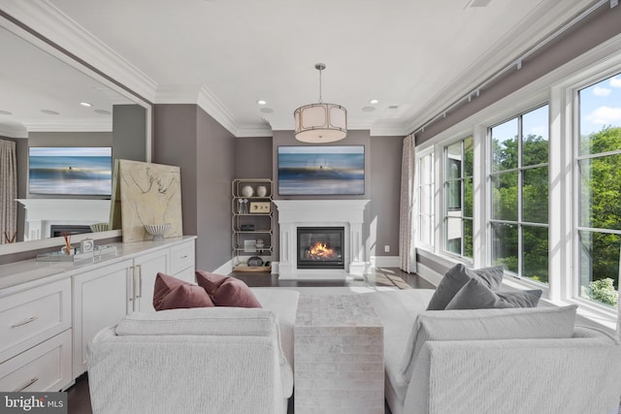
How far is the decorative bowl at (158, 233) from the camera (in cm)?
311.1
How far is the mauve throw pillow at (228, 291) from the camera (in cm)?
147.5
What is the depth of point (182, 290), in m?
1.355
